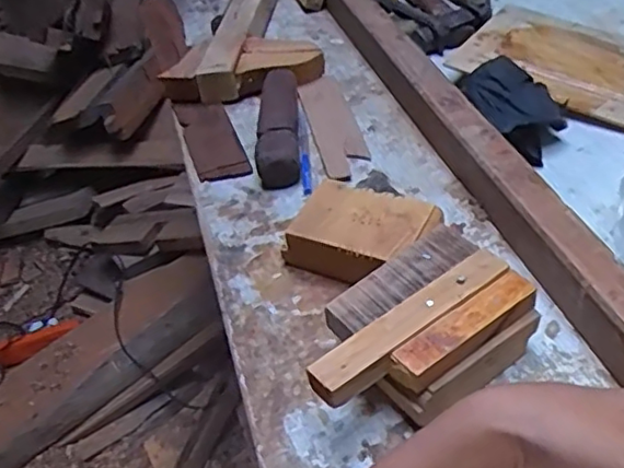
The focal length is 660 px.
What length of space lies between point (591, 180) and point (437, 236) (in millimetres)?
199

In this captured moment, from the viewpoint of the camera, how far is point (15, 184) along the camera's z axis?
176.3 cm

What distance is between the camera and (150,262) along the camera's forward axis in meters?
1.421

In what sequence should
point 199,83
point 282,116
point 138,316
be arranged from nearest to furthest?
point 282,116
point 199,83
point 138,316

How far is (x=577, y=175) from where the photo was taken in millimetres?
577

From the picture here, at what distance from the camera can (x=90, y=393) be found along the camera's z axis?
1292mm

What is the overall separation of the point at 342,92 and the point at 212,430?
2.460 feet

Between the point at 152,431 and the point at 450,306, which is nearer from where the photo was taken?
the point at 450,306

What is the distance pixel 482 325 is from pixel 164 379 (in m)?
1.031

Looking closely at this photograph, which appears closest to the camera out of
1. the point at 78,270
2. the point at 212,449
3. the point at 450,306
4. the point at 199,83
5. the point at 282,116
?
the point at 450,306

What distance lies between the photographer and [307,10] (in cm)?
86.8

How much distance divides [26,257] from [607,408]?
1.673 m

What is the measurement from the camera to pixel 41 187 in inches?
69.30

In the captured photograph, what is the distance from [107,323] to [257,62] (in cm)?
83.1

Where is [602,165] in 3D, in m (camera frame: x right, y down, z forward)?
(0.257, -0.061, 0.580)

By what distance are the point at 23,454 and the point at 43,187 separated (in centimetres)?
74.9

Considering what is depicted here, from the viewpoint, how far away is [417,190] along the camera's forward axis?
0.586 metres

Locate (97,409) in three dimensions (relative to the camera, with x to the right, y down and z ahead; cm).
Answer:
(-42.3, 34.7, 129.6)

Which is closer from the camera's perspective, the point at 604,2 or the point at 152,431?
the point at 604,2

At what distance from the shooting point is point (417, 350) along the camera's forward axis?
39.1 cm

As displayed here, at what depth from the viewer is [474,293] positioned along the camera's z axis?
1.370 feet

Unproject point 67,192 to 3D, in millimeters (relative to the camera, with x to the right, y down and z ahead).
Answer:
(-645, -108, 1730)

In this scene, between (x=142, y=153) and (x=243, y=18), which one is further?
(x=142, y=153)
